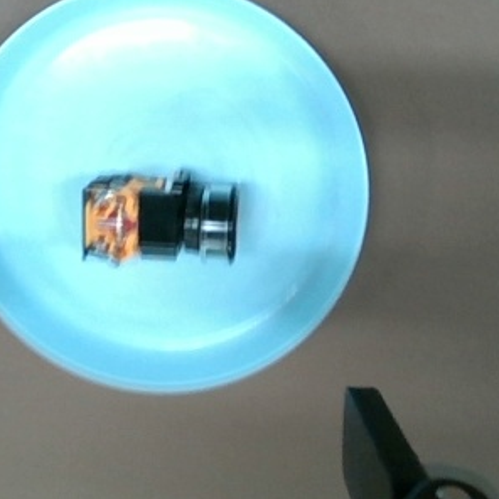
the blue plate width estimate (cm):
18.5
